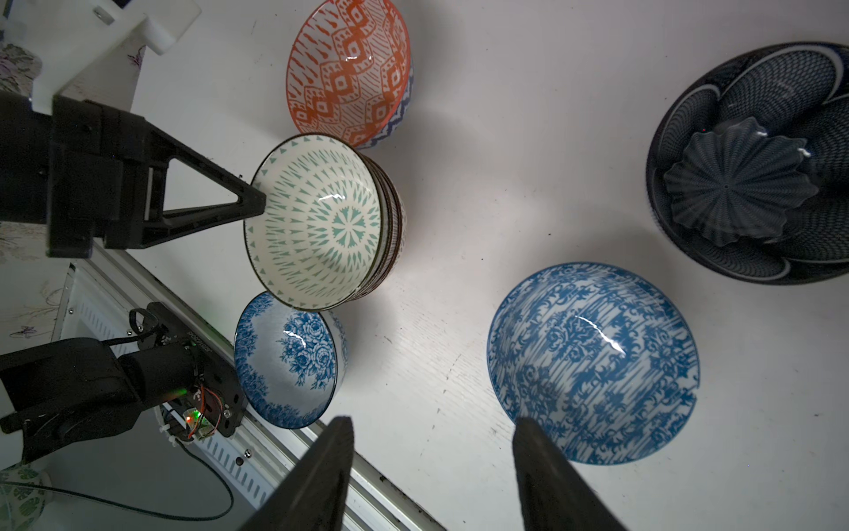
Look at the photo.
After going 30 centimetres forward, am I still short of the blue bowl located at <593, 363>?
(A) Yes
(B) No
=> (B) No
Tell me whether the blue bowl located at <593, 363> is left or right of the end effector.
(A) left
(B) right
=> (B) right
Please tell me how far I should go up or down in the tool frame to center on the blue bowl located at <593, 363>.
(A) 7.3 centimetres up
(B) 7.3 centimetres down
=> (B) 7.3 centimetres down
